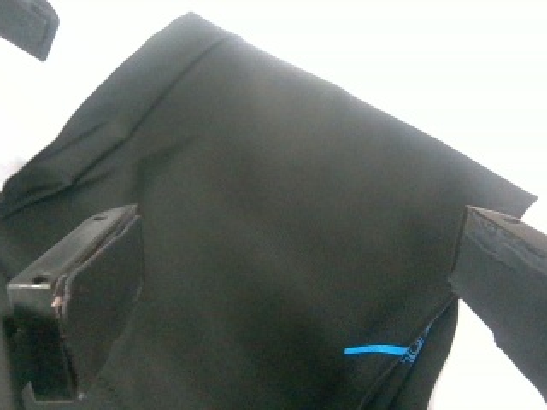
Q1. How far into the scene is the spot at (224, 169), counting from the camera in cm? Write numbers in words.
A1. seventeen centimetres

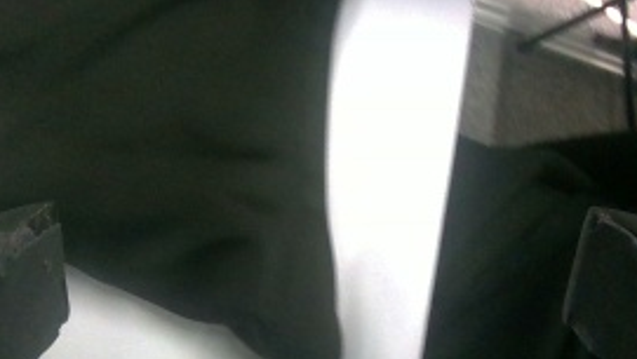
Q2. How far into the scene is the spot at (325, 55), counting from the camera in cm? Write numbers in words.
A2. twenty centimetres

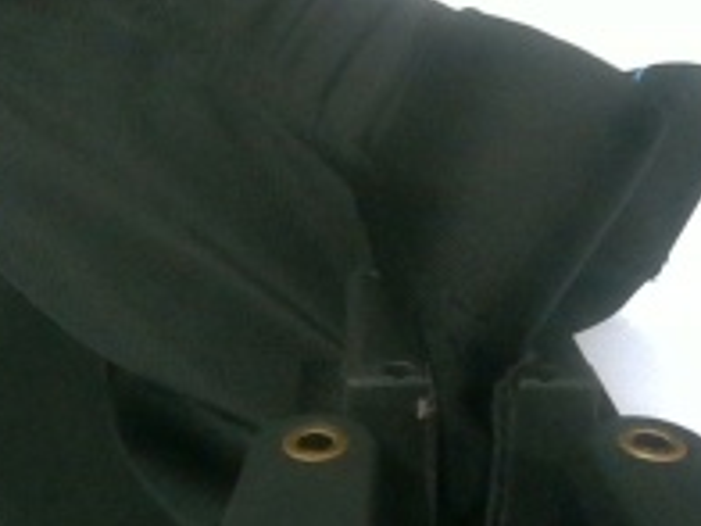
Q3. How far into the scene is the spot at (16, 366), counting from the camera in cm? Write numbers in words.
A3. nineteen centimetres

